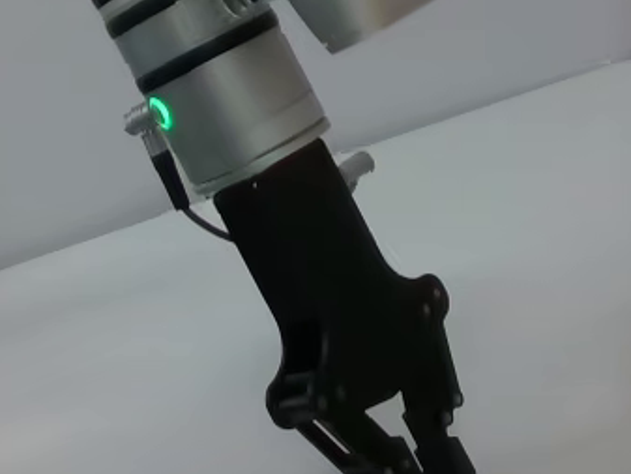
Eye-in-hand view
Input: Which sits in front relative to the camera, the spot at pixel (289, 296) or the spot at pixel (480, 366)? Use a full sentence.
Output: Depth-wise, of the spot at pixel (289, 296) and the spot at pixel (480, 366), the nearer is the spot at pixel (289, 296).
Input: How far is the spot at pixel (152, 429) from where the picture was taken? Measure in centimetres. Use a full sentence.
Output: The range from the camera to the spot at pixel (152, 429) is 59.3 centimetres.
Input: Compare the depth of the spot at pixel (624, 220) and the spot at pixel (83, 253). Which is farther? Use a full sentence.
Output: Of the spot at pixel (624, 220) and the spot at pixel (83, 253), the more remote from the camera is the spot at pixel (83, 253).
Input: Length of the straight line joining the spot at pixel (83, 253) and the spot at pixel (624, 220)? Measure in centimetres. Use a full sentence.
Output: distance from the spot at pixel (83, 253) to the spot at pixel (624, 220) is roughly 42.0 centimetres
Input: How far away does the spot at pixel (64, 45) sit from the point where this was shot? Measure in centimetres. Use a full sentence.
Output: The distance from the camera to the spot at pixel (64, 45) is 88.9 centimetres.
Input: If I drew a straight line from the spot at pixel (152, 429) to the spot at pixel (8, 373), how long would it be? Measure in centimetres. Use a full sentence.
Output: Taking depth into account, the spot at pixel (152, 429) and the spot at pixel (8, 373) are 15.9 centimetres apart.
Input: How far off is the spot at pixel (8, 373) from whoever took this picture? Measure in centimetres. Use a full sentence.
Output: Measured from the camera, the spot at pixel (8, 373) is 71.0 centimetres away.
